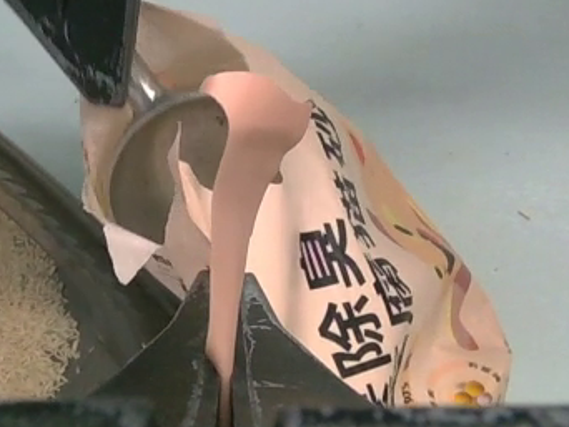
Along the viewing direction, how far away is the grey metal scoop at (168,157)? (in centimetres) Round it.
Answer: Roughly 23 centimetres.
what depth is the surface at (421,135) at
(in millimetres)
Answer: Approximately 425 millimetres.
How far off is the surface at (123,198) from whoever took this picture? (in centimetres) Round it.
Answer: 24 centimetres from the camera.
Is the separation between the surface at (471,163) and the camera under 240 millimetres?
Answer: No
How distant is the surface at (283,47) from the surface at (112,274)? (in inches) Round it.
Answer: Close to 8 inches.
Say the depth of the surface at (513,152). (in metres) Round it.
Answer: 0.41 metres or so.
